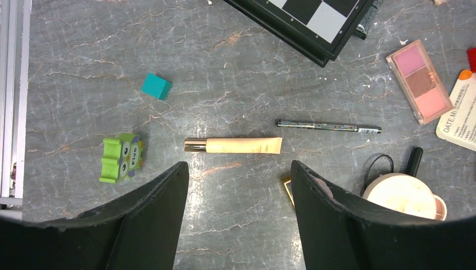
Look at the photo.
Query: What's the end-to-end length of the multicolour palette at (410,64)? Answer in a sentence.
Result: From one end to the other, the multicolour palette at (410,64) is roughly 10.3 centimeters.
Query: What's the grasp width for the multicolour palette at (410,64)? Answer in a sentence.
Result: Measured across, the multicolour palette at (410,64) comes to 4.7 centimeters.
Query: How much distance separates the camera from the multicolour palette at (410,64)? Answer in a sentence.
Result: The depth of the multicolour palette at (410,64) is 32.0 centimeters.
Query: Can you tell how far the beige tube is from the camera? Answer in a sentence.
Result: Relative to the camera, the beige tube sits at a depth of 31.2 centimeters.
